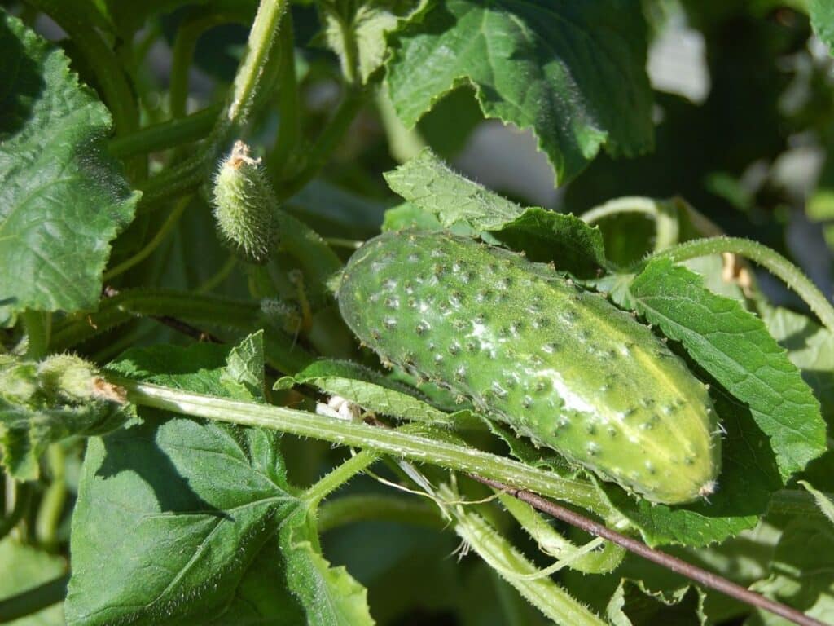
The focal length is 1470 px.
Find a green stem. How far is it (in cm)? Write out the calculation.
Location: (367, 438)
Edge pixels: (112, 380), (609, 509)
Apparent span = √((609 - 112)² + (509 - 380)²) = 513 px
Real span ≈ 13.0 cm
Distance = focal length · real span / apparent span = 1470 · 13.0 / 513 = 37.3 cm
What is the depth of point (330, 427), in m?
0.372
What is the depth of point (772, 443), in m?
0.378
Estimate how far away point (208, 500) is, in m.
0.382
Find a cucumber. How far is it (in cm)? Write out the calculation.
Location: (537, 357)
Edge pixels: (353, 253), (717, 460)
Apparent span = √((717 - 353)² + (460 - 253)²) = 419 px
Real span ≈ 10.5 cm
Distance = focal length · real span / apparent span = 1470 · 10.5 / 419 = 36.8 cm
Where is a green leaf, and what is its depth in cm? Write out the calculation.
Location: (735, 358)
Edge pixels: (649, 265), (823, 451)
Apparent span = √((823 - 649)² + (451 - 265)²) = 255 px
Real span ≈ 6.6 cm
Distance = focal length · real span / apparent span = 1470 · 6.6 / 255 = 38.0 cm
